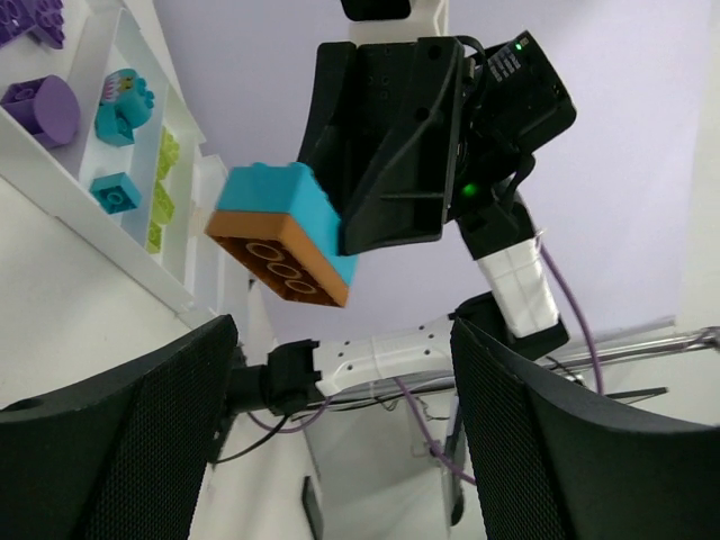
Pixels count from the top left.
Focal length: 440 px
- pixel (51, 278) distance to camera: 35 centimetres
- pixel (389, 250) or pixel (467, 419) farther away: Pixel (389, 250)
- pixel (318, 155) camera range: 22 centimetres
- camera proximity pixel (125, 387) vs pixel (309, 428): Pixel (125, 387)
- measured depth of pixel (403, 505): 126 centimetres
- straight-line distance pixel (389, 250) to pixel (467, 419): 73 centimetres
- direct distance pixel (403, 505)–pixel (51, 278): 119 centimetres
